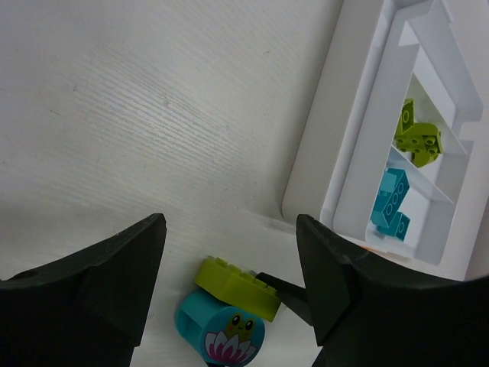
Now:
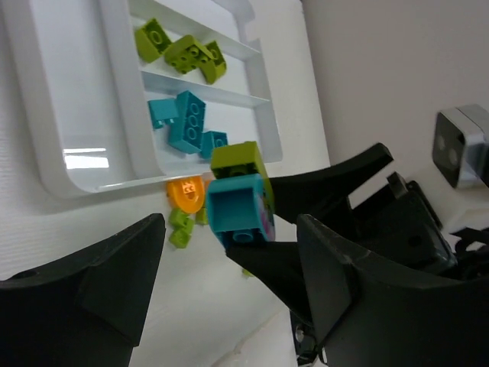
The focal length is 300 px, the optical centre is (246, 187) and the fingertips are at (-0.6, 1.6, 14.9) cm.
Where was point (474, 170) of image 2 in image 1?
out of view
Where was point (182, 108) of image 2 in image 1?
[395, 185]
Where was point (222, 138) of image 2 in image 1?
[405, 222]
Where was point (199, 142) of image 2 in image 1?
[391, 219]
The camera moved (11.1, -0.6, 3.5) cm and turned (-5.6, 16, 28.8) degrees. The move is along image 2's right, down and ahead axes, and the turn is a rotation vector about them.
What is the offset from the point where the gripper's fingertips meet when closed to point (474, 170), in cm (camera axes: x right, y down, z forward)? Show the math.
Match in image 1: out of view, so can't triangulate
Depth ≈ 17.4 cm
Right of the camera ≈ 13.4 cm
Down from the camera ≈ -1.0 cm
Offset = (right, down, depth) - fingertips = (13.4, -1.0, 17.4) - (-0.6, 1.6, 14.9) = (14.0, -2.6, 2.5) cm
Is that point where the fingertips would close? no
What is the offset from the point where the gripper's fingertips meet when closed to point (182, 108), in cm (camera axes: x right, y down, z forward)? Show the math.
Match in image 1: (395, 185)
Lens distortion: small
With the camera's turn undone = (395, 185) rotated by (5.6, -16, -28.8) degrees = (281, 111)
Disparity in x = 281 - 182 = 99 px
Pixels from centre = 281 - 246 = 35 px
Depth = (focal length × move right - pixels from centre × move ahead) / disparity = (300 × 11.1 - 35 × 3.5) / 99 = (3330 - 122.5) / 99 = 3207.5 / 99 = 32.4 cm
Right of the camera = (x - centre x) × depth / focal length = (182 - 246) × 32.4 / 300 = -6.9 cm
Down from the camera = (y - centre y) × depth / focal length = (108 - 187) × 32.4 / 300 = -8.5 cm
Offset = (right, down, depth) - fingertips = (-6.9, -8.5, 32.4) - (-0.6, 1.6, 14.9) = (-6.3, -10.1, 17.5) cm
Is that point where the fingertips would close? no
